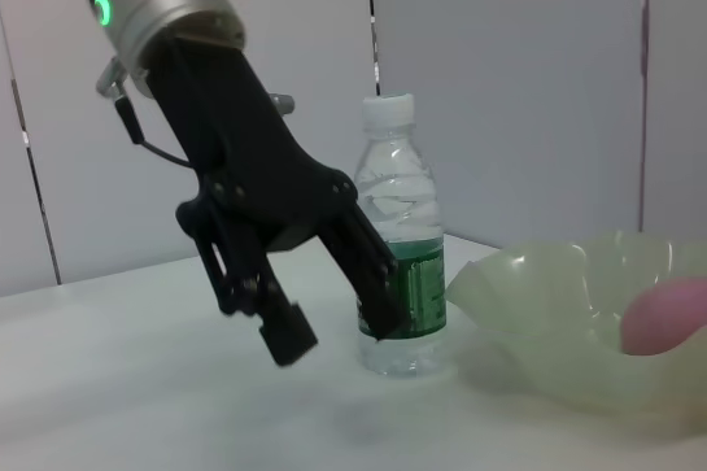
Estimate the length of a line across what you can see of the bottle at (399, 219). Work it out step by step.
Actual size ≈ 17.7 cm
Edges: (396, 96), (404, 375)
Apparent size = √((404 - 396)² + (375 - 96)²) = 279 px
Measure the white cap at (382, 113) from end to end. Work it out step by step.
Actual size ≈ 3.1 cm
Edges: (363, 115), (415, 110)
Apparent size = √((415 - 363)² + (115 - 110)²) = 52 px
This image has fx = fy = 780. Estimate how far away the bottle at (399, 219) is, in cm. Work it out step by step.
Distance from the camera = focal length · actual size / apparent size = 780 · 17.7 / 279 = 49.5 cm
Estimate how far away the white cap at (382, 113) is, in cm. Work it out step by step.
Distance from the camera = focal length · actual size / apparent size = 780 · 3.1 / 52 = 46.5 cm
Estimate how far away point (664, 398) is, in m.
0.43
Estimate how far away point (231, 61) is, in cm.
35.6
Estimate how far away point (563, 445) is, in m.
0.42
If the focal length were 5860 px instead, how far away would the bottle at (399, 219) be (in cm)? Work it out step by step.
Distance from the camera = focal length · actual size / apparent size = 5860 · 17.7 / 279 = 371.8 cm
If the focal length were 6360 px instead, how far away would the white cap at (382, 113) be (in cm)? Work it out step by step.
Distance from the camera = focal length · actual size / apparent size = 6360 · 3.1 / 52 = 379.2 cm
